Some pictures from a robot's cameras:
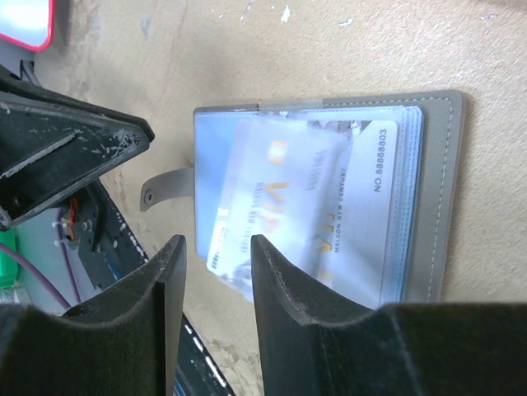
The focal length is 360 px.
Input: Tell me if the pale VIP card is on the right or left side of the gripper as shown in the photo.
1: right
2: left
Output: 1
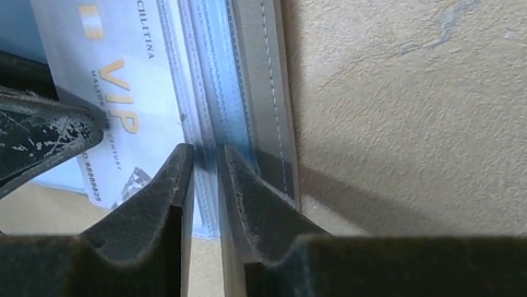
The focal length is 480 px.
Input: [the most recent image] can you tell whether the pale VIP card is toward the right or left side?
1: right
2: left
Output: 2
